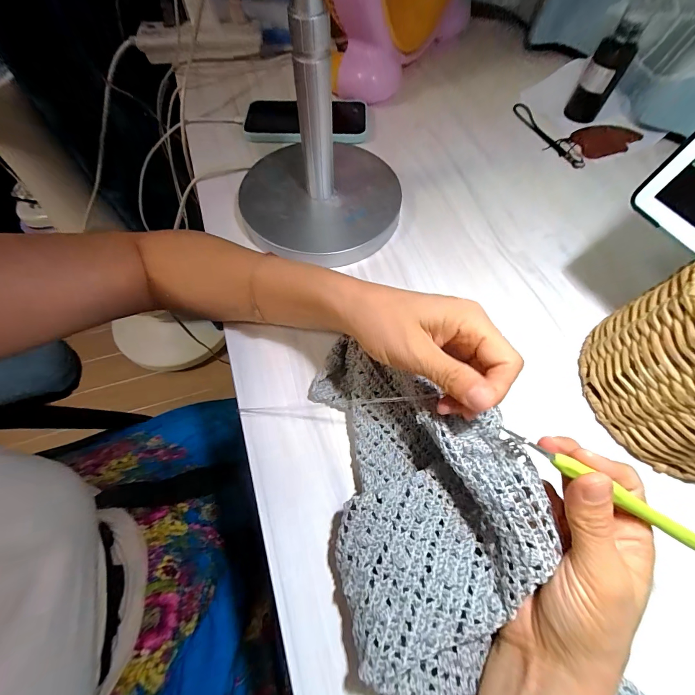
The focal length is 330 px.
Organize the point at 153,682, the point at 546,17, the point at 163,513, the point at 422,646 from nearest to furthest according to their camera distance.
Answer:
the point at 422,646, the point at 153,682, the point at 163,513, the point at 546,17

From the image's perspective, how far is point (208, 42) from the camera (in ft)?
1.672

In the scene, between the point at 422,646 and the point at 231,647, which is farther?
the point at 231,647

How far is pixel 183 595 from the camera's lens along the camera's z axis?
36.0 centimetres

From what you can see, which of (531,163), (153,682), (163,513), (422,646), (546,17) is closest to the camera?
(422,646)

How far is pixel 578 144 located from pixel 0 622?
701 millimetres

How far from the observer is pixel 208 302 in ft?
0.897

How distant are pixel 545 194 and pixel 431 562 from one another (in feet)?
1.428

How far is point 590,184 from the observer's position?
418 millimetres

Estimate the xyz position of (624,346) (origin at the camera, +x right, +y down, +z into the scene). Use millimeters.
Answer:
(211, -1, 254)

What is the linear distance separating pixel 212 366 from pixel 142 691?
0.953 meters

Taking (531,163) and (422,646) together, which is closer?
(422,646)

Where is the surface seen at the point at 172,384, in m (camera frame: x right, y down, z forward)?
(-0.617, 0.131, 1.179)

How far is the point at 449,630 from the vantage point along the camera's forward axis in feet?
0.591

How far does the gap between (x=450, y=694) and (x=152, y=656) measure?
0.304 metres

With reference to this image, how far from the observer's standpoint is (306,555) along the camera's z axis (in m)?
0.234

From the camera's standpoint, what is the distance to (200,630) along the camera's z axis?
14.23 inches

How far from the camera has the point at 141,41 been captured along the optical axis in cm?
51.2

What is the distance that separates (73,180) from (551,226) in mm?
857

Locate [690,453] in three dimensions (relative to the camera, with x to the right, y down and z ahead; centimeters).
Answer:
(23.9, 7.4, 23.3)

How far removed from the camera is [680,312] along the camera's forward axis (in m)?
0.211

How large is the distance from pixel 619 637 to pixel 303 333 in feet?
0.882
